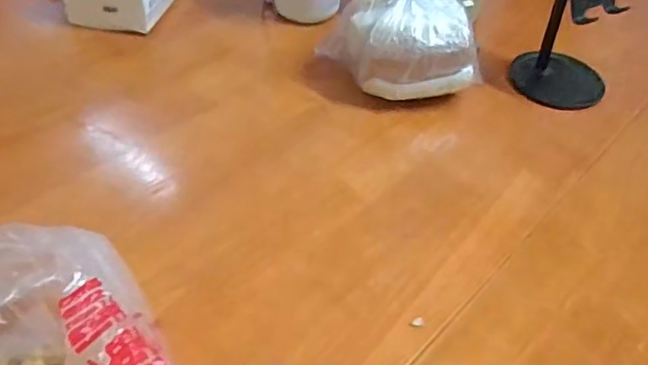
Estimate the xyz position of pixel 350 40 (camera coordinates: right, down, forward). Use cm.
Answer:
(2.5, -13.1, 53.8)

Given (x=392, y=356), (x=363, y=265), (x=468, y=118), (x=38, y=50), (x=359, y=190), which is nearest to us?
(x=392, y=356)

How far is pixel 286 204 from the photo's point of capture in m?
0.457

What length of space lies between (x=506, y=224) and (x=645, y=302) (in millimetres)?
109

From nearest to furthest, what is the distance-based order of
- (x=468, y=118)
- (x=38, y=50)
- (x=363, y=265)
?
1. (x=363, y=265)
2. (x=468, y=118)
3. (x=38, y=50)

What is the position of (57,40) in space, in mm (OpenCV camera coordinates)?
(-277, -148, 620)

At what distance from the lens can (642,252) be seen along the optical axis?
0.441 metres

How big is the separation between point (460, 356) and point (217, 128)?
284 millimetres

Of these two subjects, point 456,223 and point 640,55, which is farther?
point 640,55

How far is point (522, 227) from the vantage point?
452 mm

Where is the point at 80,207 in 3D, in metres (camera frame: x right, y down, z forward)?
(-0.181, 0.018, 0.451)

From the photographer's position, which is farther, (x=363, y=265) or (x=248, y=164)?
(x=248, y=164)

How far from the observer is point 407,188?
475 millimetres

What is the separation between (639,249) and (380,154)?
0.716ft

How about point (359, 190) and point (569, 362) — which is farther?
point (359, 190)

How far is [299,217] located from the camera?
44.8 cm

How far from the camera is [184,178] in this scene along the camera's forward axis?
0.474 meters

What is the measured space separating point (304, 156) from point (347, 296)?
0.464 feet

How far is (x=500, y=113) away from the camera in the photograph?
22.02 inches

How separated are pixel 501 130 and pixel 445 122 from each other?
0.172 ft

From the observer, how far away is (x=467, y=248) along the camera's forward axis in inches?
17.07

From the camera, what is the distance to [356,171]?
486mm

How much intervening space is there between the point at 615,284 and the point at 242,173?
0.295 meters
